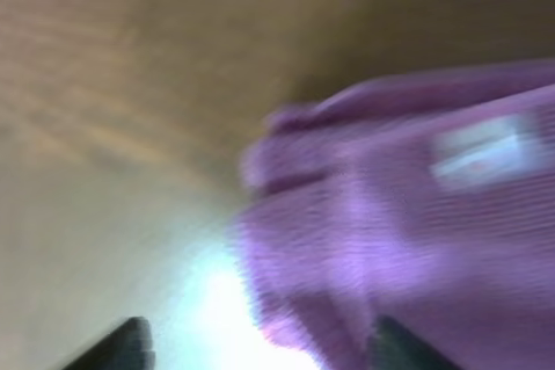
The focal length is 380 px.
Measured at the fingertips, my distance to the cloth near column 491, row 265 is 96 mm.
